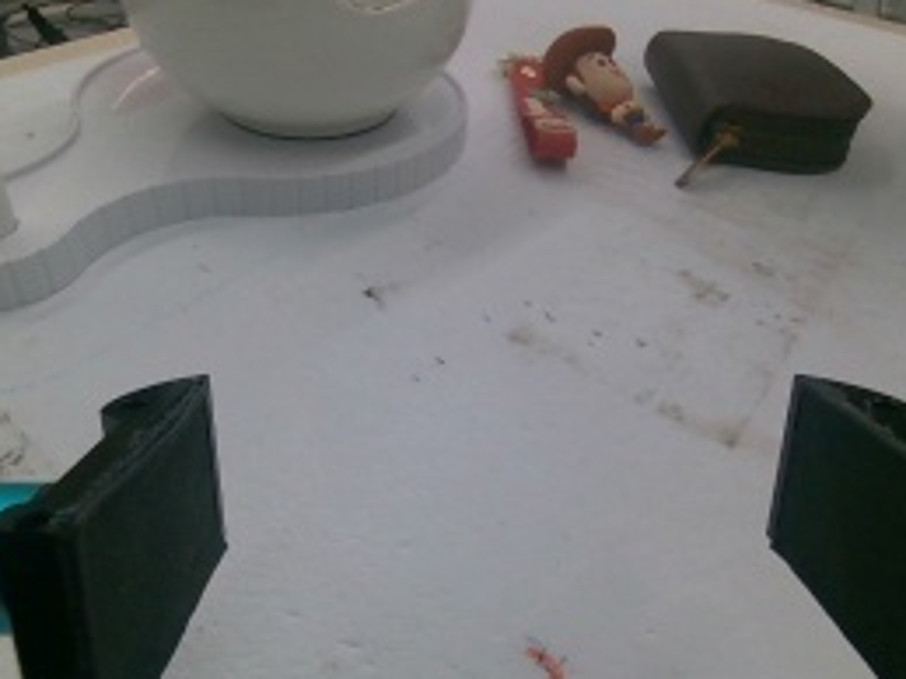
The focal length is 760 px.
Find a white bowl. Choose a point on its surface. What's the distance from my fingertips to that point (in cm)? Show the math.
Where the fingertips would meet: at (495, 463), depth: about 11.4 cm
White bowl: at (302, 61), depth: about 25.9 cm
Ahead = object depth - fingertip depth = 25.9 - 11.4 = 14.5 cm
Right of the fingertips: about -5.3 cm
Down from the fingertips: about -12.8 cm
Distance = sqrt(ahead^2 + right^2 + down^2) = sqrt(14.5^2 + (-5.3)^2 + (-12.8)^2) = 20.1 cm
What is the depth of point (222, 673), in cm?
15.1
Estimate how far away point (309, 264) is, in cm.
26.3
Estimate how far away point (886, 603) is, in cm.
8.5
